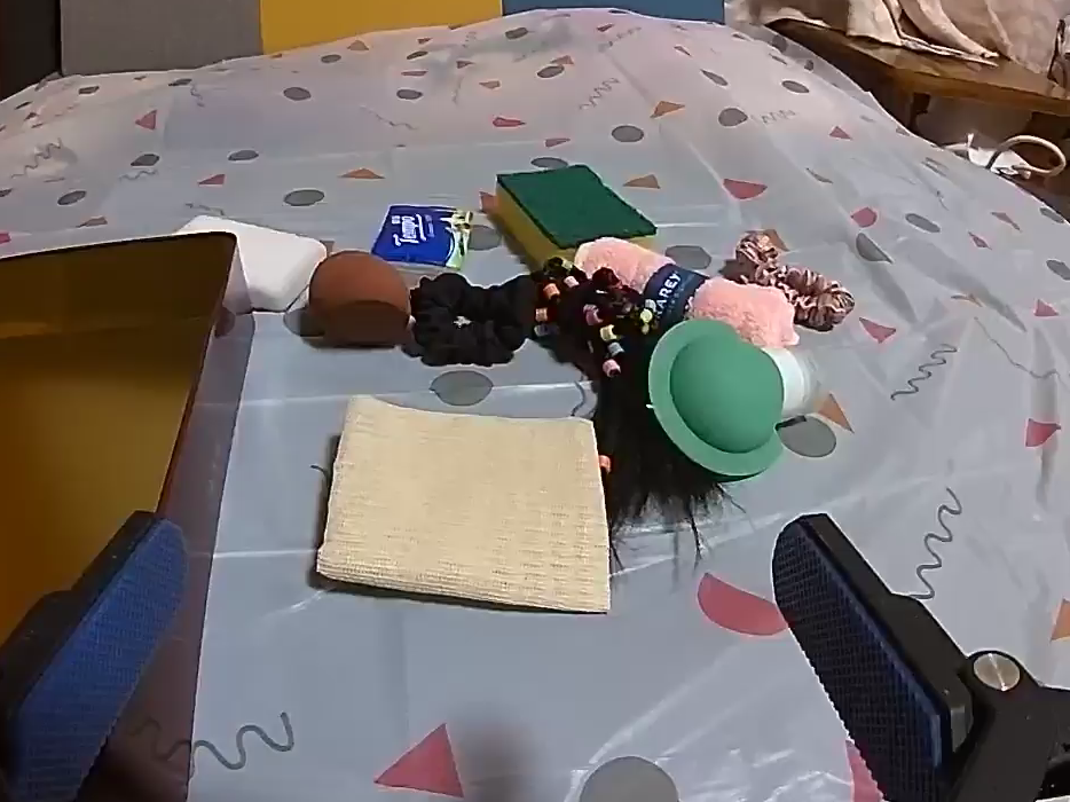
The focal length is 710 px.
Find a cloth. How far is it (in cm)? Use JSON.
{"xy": [441, 504], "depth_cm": 24.7}
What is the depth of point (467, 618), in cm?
22.5
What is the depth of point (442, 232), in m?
0.416
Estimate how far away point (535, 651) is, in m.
0.214
